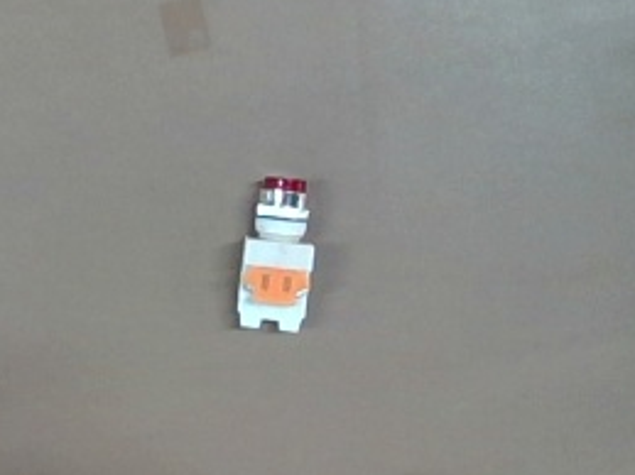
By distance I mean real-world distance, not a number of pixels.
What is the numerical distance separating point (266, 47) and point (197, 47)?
0.037 m

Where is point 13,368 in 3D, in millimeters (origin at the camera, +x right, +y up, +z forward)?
(-174, -75, 523)

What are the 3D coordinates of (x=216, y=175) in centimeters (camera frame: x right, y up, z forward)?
(-5.7, 3.4, 53.0)

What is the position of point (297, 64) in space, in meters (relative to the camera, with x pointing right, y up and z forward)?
(-0.012, 0.094, 0.531)

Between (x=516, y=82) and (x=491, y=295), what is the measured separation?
0.118 m

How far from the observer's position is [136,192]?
525 mm

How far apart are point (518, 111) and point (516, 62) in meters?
0.026

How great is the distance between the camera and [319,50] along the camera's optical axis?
532 mm

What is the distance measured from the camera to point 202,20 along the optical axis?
52.3cm

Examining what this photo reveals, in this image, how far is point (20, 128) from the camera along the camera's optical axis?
20.23 inches

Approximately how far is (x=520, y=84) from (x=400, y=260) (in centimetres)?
11.5

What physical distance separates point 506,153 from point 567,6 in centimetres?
8.4

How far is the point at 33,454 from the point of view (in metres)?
0.528

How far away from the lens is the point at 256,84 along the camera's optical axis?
0.529 m

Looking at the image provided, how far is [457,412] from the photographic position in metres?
0.558

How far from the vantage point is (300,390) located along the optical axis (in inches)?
21.48

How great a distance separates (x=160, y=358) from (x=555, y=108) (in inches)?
10.13

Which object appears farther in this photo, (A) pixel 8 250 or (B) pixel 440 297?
(B) pixel 440 297

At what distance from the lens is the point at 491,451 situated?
563 millimetres
